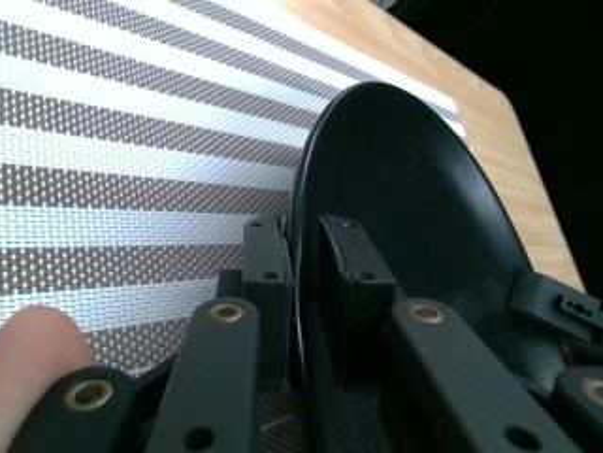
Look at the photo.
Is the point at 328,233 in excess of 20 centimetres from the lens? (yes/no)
No.
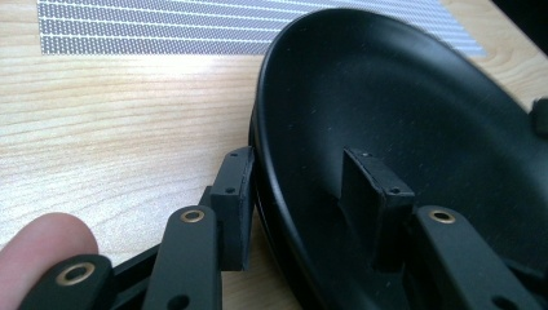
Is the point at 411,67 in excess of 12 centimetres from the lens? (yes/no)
Yes.
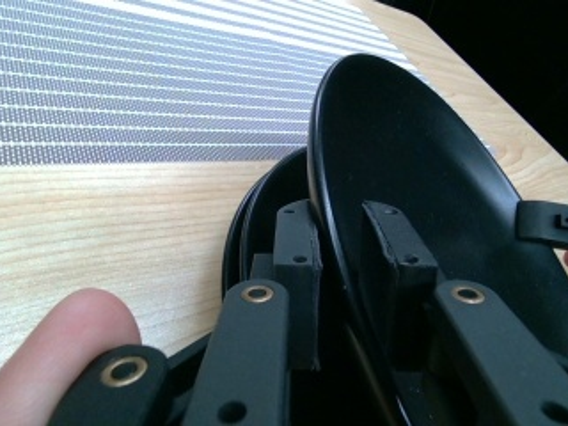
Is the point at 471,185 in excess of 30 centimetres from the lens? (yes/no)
No.
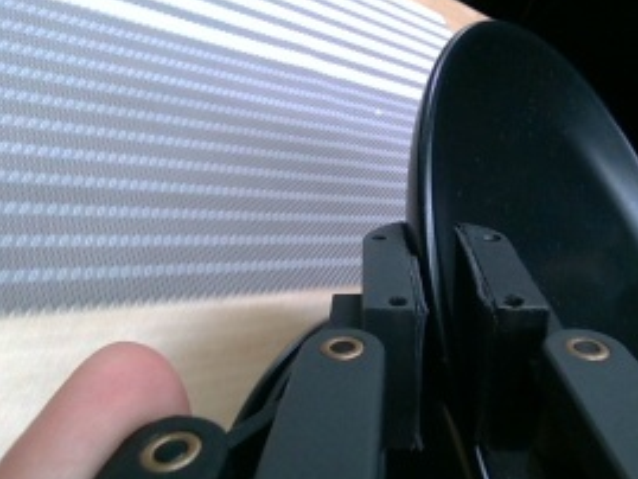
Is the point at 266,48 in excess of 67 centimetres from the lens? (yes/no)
No.
